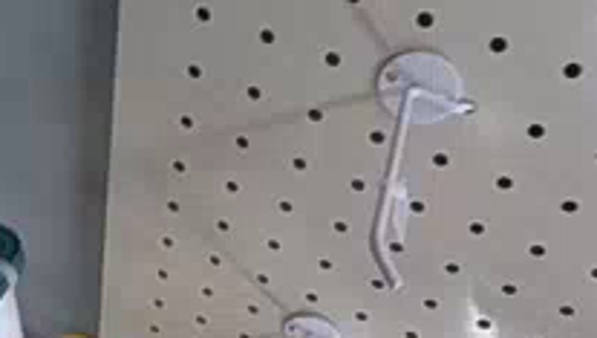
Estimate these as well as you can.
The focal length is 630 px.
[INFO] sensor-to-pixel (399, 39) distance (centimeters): 24.5
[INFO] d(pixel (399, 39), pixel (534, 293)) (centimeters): 14.6
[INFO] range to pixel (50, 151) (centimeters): 38.0
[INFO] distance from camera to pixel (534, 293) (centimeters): 30.6
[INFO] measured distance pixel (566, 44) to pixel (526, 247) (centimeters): 10.1
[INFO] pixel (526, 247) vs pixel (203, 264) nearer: pixel (526, 247)
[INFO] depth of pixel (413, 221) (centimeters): 29.9
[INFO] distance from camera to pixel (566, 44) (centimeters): 23.0
